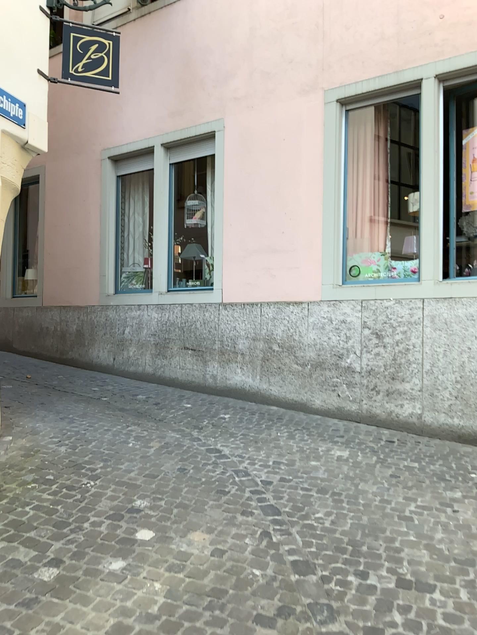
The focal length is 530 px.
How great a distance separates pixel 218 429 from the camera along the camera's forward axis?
16.0 ft

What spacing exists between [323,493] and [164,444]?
1.45m

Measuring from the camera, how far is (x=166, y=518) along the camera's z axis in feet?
9.90

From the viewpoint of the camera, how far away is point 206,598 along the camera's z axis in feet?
7.52

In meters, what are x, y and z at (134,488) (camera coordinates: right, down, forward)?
(-0.68, 1.11, 3.42)

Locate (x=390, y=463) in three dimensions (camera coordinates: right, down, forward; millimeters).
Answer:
(1159, 1143, 4102)

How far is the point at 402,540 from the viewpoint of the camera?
2838mm

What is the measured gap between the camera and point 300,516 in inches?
124

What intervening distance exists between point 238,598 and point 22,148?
3737mm

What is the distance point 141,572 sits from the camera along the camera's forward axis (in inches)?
96.3

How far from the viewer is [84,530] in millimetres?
2828

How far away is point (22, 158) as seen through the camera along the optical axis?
4.34m

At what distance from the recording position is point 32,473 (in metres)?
3.58

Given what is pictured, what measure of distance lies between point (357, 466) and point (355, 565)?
1.49 m

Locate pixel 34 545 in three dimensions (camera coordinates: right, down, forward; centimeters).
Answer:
(-103, 115, 267)
